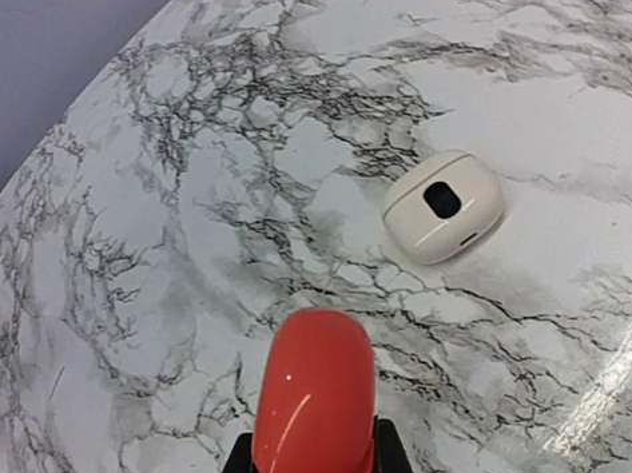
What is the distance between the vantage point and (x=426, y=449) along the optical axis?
6.50 inches

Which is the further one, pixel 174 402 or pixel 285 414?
pixel 174 402

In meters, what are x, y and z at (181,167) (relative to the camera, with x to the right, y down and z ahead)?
(-0.103, -0.052, 0.338)

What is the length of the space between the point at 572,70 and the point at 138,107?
0.393 m

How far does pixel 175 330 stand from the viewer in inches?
10.18

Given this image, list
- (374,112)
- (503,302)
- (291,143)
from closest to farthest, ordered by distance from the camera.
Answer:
(503,302)
(374,112)
(291,143)

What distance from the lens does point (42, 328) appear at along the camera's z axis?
330 mm

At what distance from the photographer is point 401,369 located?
0.615 ft

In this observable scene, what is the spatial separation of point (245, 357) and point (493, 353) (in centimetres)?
12.1

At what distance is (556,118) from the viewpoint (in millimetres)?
207

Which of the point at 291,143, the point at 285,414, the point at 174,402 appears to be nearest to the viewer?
the point at 285,414

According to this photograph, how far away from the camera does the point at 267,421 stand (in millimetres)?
70

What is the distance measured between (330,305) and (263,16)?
0.309 metres

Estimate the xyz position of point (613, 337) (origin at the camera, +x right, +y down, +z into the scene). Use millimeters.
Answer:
(116, 40, 150)

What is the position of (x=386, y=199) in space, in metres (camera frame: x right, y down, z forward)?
(0.032, -0.017, 0.209)

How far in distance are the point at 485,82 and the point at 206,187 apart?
7.62 inches

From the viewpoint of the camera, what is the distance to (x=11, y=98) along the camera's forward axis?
0.559 m

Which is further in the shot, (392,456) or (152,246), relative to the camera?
(152,246)

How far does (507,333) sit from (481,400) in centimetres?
2.9

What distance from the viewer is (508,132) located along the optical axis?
0.217 meters

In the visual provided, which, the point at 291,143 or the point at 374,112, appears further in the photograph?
the point at 291,143

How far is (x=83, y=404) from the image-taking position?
26.4cm

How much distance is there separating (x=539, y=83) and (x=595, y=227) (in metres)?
0.093
